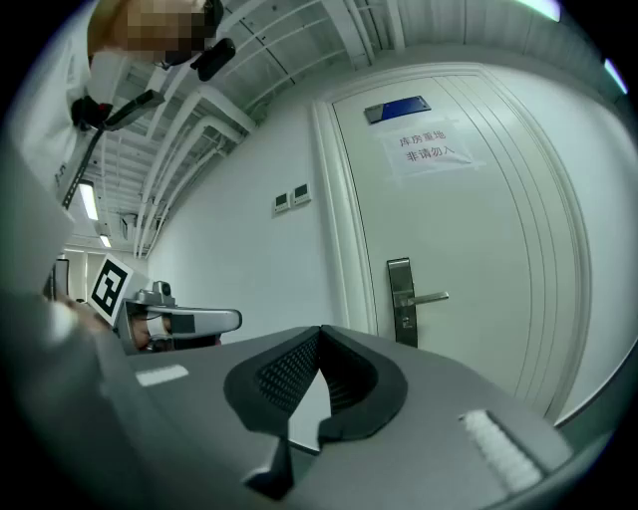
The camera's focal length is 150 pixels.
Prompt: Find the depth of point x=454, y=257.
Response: Approximately 0.378 metres.

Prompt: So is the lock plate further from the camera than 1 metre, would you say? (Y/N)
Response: N.

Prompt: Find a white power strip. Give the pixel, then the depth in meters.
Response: White power strip not visible.

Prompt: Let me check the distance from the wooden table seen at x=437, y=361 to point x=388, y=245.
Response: Not in view.

